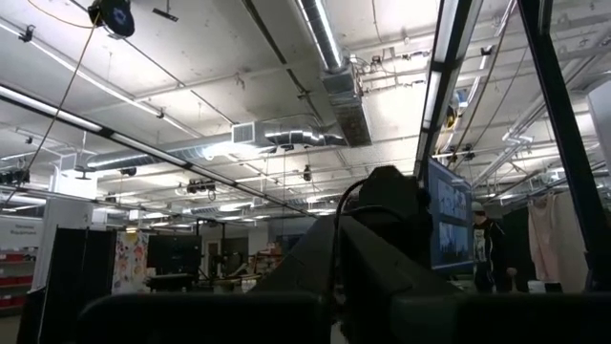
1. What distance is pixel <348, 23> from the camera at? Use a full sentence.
From where the picture was taken, pixel <348, 23> is about 242.1 cm away.
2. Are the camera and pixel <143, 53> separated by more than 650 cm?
no
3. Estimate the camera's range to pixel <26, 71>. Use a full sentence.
The camera sees pixel <26, 71> at a depth of 270.2 cm.
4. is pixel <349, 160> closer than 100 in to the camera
no
